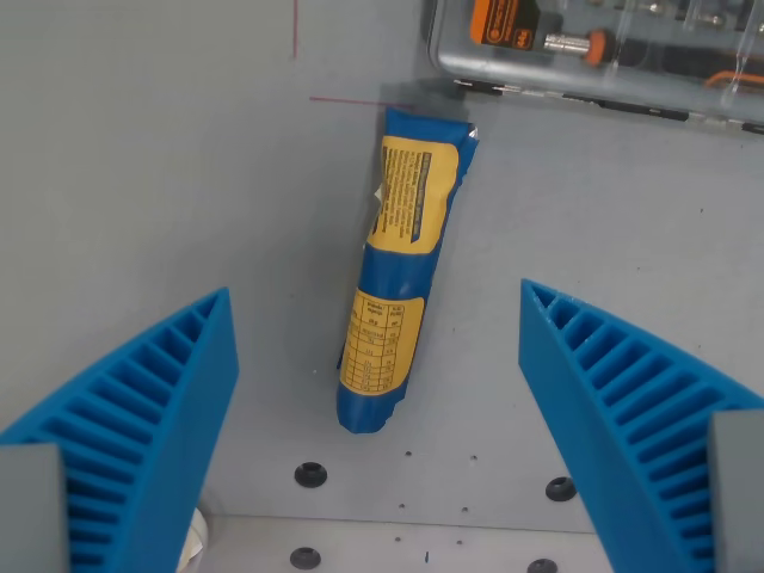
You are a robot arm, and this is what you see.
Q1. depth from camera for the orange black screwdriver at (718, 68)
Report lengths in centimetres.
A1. About 28.9 centimetres.

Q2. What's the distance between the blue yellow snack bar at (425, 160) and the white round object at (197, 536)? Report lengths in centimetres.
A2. About 24.0 centimetres.

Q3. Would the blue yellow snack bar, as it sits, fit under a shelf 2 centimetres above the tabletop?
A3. Nope.

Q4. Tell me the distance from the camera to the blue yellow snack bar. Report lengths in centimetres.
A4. About 29.6 centimetres.

